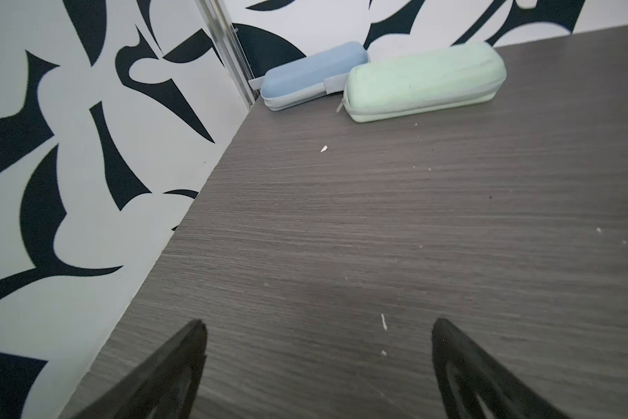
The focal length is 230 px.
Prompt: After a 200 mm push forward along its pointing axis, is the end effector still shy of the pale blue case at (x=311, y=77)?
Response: yes

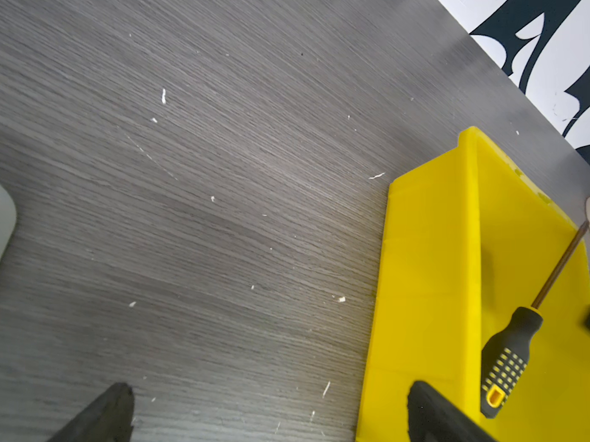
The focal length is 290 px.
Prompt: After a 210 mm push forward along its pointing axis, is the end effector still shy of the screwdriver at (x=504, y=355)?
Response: no

